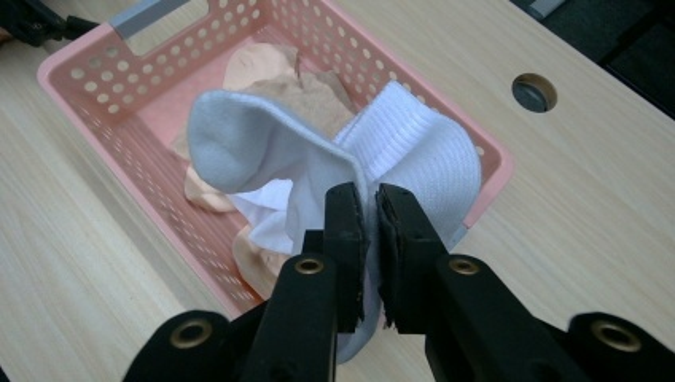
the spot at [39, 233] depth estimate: 0.29 m
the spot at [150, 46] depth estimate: 0.36 m
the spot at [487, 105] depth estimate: 0.36 m
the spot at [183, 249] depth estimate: 0.21 m
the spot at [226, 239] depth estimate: 0.29 m
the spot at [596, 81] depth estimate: 0.37 m
